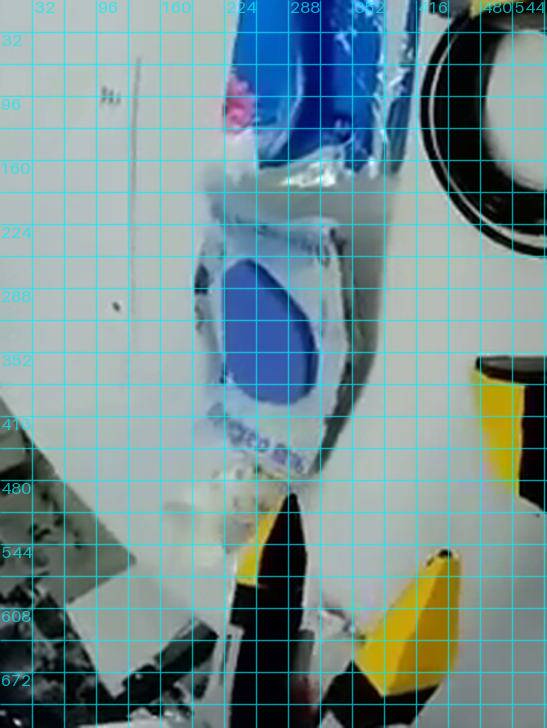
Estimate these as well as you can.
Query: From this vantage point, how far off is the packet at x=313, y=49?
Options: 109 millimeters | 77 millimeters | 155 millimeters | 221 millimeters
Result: 221 millimeters
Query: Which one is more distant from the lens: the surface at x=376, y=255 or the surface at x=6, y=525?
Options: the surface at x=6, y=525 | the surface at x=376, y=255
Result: the surface at x=6, y=525
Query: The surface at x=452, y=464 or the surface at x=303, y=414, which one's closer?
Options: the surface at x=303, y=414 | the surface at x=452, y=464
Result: the surface at x=452, y=464
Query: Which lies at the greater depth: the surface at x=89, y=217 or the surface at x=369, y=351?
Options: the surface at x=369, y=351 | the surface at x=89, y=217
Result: the surface at x=89, y=217
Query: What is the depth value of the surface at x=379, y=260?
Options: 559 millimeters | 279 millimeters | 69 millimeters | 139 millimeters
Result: 279 millimeters
